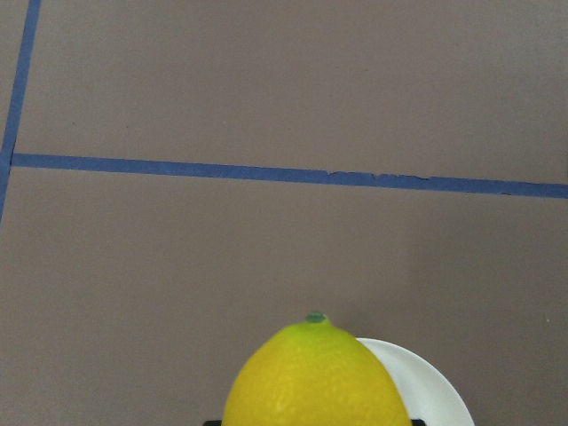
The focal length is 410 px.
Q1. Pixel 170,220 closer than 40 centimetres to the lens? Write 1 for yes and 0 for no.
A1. 1

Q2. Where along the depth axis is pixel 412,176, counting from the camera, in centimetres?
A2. It's roughly 28.4 centimetres from the lens.

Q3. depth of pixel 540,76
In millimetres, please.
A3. Close to 290 millimetres.

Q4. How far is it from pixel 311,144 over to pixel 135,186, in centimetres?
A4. ~12.9 centimetres

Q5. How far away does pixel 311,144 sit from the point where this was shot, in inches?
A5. The camera is 11.5 inches from pixel 311,144.

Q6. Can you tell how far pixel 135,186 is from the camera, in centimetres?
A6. Its depth is about 29.3 centimetres.

